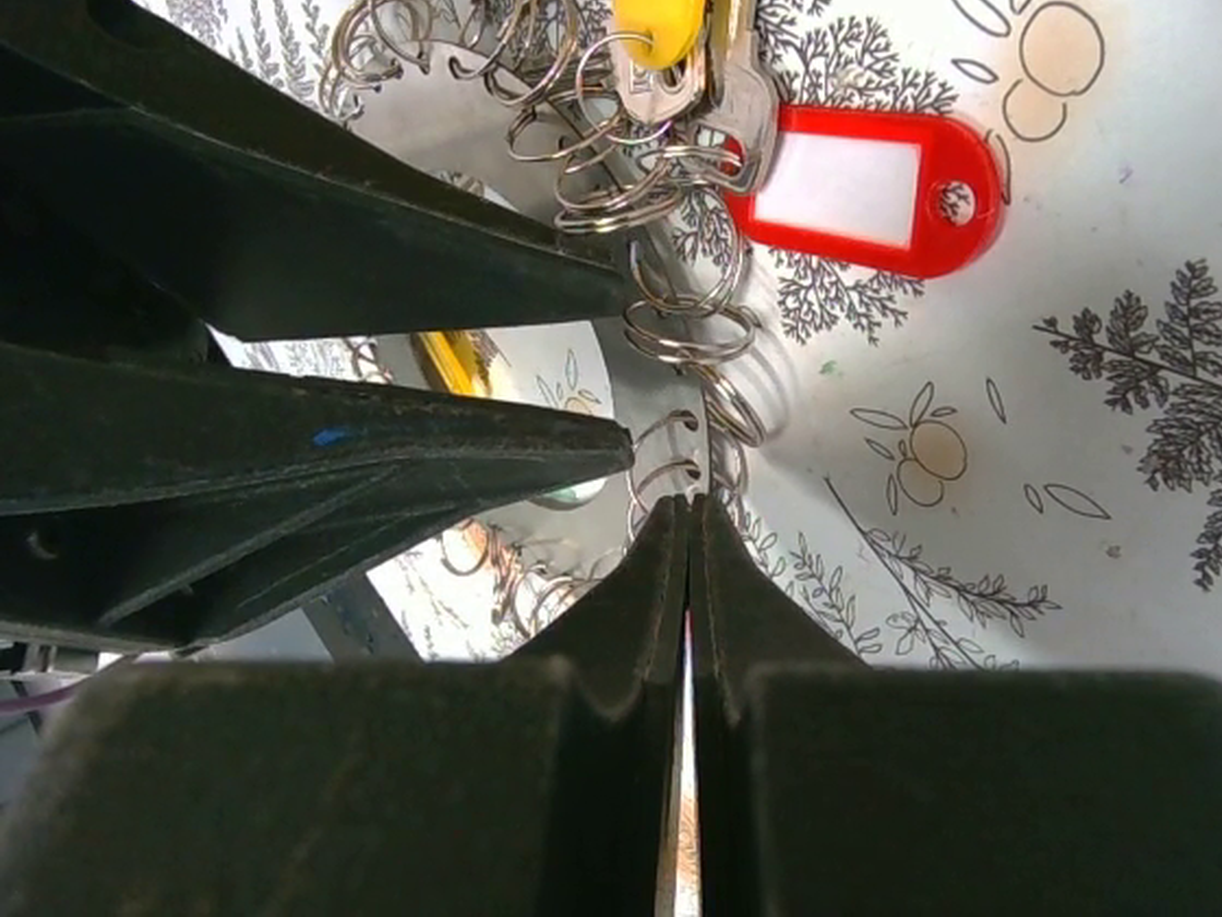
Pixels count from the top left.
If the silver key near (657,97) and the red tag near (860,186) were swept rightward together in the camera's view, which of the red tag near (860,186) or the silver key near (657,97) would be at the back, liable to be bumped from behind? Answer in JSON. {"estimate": "the silver key"}
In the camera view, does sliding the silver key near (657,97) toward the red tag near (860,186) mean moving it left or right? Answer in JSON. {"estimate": "right"}
